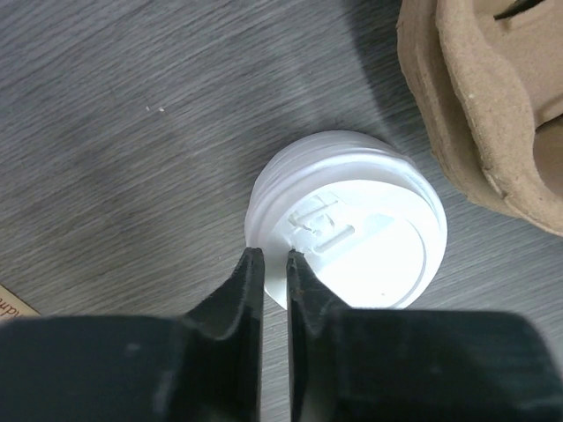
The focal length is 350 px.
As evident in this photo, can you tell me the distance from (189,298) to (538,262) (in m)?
0.200

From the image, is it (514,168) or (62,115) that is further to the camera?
(62,115)

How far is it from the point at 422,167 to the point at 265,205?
0.086 meters

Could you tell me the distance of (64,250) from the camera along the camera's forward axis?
19.3 cm

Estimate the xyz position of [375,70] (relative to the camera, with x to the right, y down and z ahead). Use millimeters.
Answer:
(43, -65, 159)

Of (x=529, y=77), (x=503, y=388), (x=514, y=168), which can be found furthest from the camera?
(x=529, y=77)

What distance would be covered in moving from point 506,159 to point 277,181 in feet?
0.267

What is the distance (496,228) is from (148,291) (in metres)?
0.198

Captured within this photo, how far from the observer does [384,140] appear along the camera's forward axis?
170 millimetres

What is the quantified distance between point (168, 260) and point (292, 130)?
0.099m

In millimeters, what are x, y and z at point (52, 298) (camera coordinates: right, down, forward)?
(-136, 52, 204)

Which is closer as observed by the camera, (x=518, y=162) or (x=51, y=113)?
(x=518, y=162)

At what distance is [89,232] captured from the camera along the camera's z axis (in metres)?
0.189

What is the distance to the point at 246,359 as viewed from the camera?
7.2 centimetres

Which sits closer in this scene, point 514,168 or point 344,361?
point 344,361

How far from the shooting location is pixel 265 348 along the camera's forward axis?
0.214 m

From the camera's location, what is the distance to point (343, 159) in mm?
139

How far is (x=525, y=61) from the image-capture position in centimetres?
12.9

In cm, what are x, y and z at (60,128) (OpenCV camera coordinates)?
(-10.9, -4.1, 17.0)

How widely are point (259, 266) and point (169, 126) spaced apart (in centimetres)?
9.0

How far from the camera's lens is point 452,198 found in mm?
180

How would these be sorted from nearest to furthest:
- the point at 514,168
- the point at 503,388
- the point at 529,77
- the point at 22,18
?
the point at 503,388, the point at 514,168, the point at 529,77, the point at 22,18

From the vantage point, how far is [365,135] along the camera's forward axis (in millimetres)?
165
